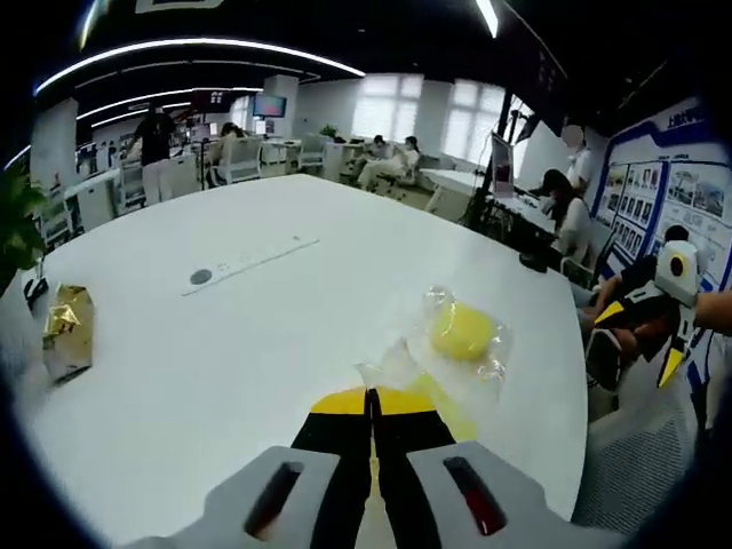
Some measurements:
Input: How much distance lies between the resting block at (463, 331) and the point at (256, 191), point to point in centimeters? Round it.
Output: About 78 centimetres.
Input: Could you estimate how far the resting block at (463, 331) is from the camera in centimeters? Round it.
Output: About 27 centimetres.
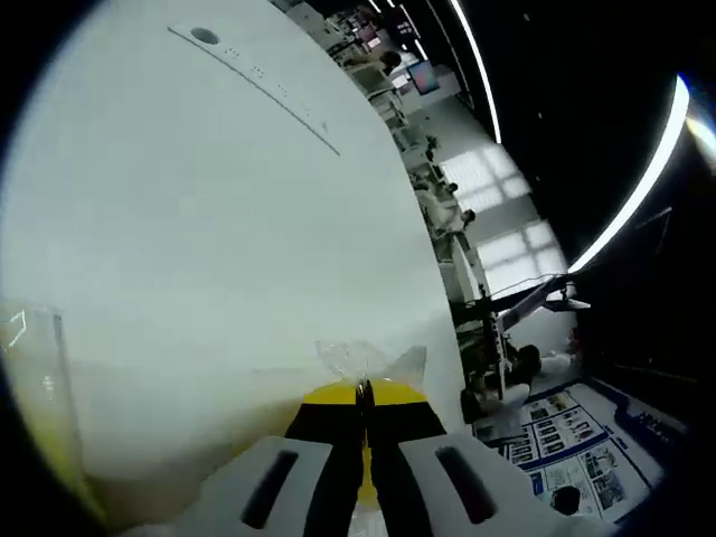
Input: How much distance lies between the point at (462, 286) and the white table at (224, 223), point to point in centimeters? Round it.
Output: About 195 centimetres.
Input: Could you estimate how far the white table at (224, 223) is from the camera in centimeters? Round it.
Output: About 12 centimetres.
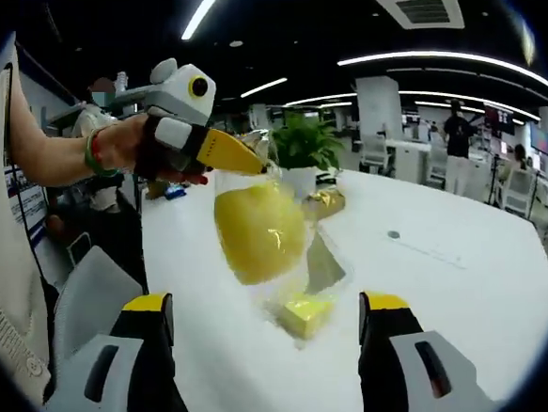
Input: How much distance lies between the potted green plant at (306, 156) and the round yellow silicone ball at (259, 229), point to point in centimeters? Round it.
Output: About 66 centimetres.
Input: Could you estimate how far the round yellow silicone ball at (259, 229) is from the camera in centimeters? Round it.
Output: About 13 centimetres.
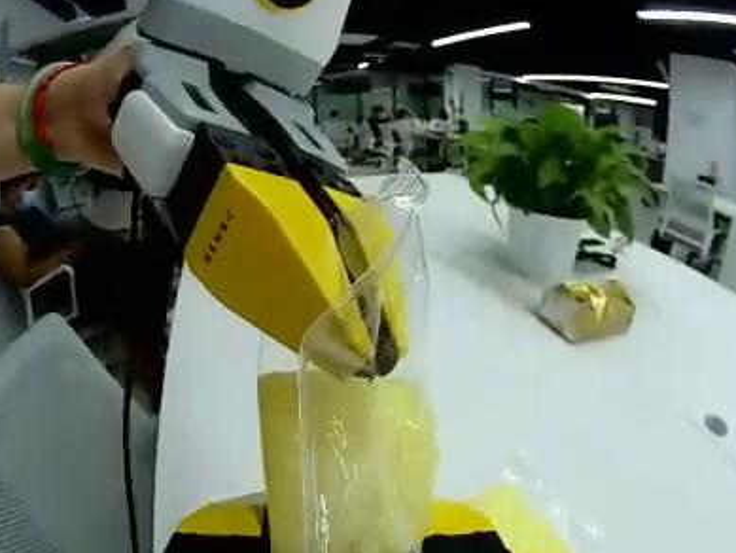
Input: How much distance lies between the potted plant at (551, 167) and the point at (555, 231), point to point in centimeters? Round it.
Output: About 12 centimetres.
Input: Could you estimate how far the potted plant at (551, 167) is from the camera in centimeters? Round it.
Output: About 58 centimetres.
